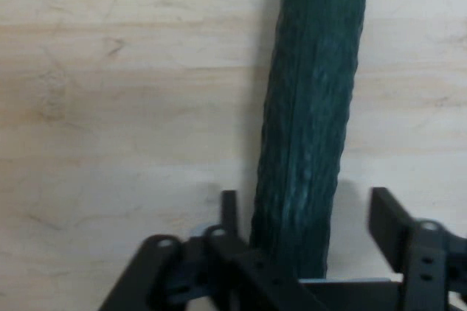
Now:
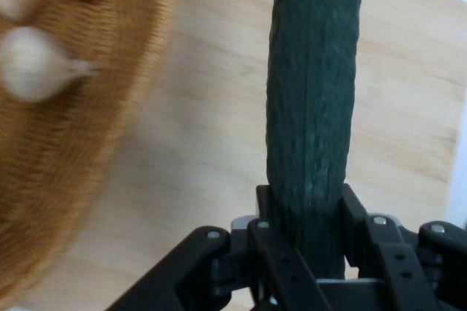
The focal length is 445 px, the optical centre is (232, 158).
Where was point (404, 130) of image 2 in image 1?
[393, 49]
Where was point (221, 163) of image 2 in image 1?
[121, 206]
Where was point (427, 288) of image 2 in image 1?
on the gripper
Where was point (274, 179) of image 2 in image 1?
moved
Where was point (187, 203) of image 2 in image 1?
[87, 289]
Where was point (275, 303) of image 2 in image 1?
on the gripper
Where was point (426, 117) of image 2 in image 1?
[421, 17]
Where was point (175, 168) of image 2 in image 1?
[49, 242]
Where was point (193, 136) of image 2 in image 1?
[62, 181]
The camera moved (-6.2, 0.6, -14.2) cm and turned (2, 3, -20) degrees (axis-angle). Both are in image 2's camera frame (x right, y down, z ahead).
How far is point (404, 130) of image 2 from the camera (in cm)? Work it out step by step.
Same point in image 1: (393, 49)
Lens distortion: small
Corrected for the turn = (393, 49) rotated by (-2, -3, 20) degrees = (391, 123)
Disparity in x = 391 - 404 = -13 px
Pixels from centre = 391 - 232 = 159 px
Depth = (focal length * move right - pixels from centre * move ahead) / disparity = (445 * (-6.2) - 159 * (-14.2)) / (-13) = (-2759 - (-2257.8)) / (-13) = -501.2 / (-13) = 38.6 cm
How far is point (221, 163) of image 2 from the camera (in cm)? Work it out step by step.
Same point in image 1: (121, 206)
Lens distortion: small
Corrected for the turn = (121, 206) rotated by (-2, -3, 20) degrees = (83, 177)
Disparity in x = 83 - 221 = -138 px
Pixels from centre = 83 - 232 = -149 px
Depth = (focal length * move right - pixels from centre * move ahead) / disparity = (445 * (-6.2) - (-149) * (-14.2)) / (-138) = (-2759 - 2115.8) / (-138) = -4874.8 / (-138) = 35.3 cm
